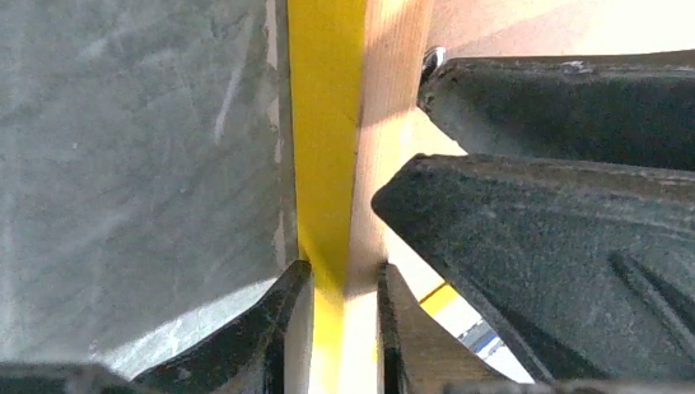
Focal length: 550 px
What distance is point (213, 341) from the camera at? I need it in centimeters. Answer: 9.0cm
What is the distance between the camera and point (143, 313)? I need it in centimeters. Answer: 12.2cm
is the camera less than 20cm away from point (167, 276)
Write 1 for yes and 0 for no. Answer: 1
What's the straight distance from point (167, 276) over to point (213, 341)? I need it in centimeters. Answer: 3.5cm
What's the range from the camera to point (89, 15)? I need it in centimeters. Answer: 7.4cm
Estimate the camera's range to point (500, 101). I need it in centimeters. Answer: 11.0cm
